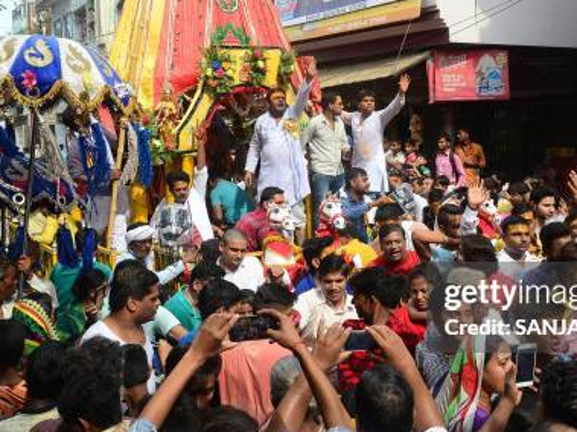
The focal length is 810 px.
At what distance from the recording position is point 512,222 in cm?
558

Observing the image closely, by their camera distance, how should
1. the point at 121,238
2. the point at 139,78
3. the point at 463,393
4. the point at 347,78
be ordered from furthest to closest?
the point at 347,78, the point at 139,78, the point at 121,238, the point at 463,393

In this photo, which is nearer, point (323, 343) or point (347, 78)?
point (323, 343)

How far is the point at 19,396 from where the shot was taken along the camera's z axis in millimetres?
3598

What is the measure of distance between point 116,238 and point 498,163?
34.7 ft

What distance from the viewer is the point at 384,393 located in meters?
2.41

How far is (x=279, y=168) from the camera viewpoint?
9.13 m

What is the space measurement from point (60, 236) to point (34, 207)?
0.64m

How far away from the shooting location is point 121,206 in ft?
28.0

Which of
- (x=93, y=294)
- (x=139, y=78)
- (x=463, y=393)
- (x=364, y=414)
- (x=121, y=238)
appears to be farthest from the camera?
(x=139, y=78)

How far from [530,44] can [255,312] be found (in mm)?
12404

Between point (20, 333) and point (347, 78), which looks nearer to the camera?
point (20, 333)

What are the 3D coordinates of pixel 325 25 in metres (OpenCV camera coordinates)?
(0.73, -3.83, 16.20)

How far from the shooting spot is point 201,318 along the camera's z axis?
4821 mm

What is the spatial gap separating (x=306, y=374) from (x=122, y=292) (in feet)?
5.91

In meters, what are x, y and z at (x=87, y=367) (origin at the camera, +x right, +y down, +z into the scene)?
(-0.68, 0.51, 2.80)

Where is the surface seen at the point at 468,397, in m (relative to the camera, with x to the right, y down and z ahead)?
(0.65, 0.66, 2.93)

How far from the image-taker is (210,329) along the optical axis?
103 inches

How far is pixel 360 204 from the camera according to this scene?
7.90 metres

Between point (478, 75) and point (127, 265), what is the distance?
37.2 ft

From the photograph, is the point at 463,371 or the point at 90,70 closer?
the point at 463,371

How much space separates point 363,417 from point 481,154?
448 inches

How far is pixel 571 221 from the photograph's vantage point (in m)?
5.87
